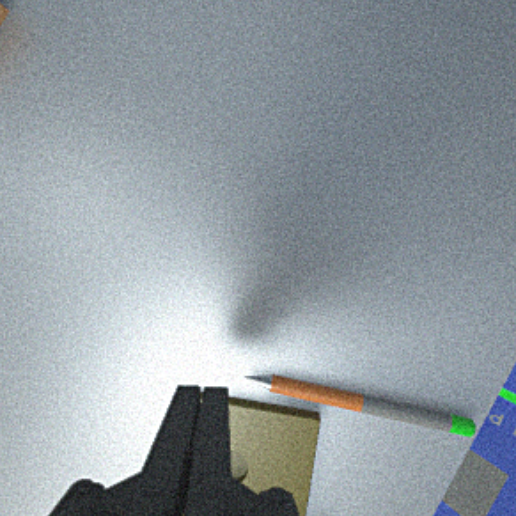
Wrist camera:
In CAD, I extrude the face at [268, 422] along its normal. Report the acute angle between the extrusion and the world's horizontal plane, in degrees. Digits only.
90
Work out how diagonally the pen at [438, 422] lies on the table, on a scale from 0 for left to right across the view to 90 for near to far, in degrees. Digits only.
11
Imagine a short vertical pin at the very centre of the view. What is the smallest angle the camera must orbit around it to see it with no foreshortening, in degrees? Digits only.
85
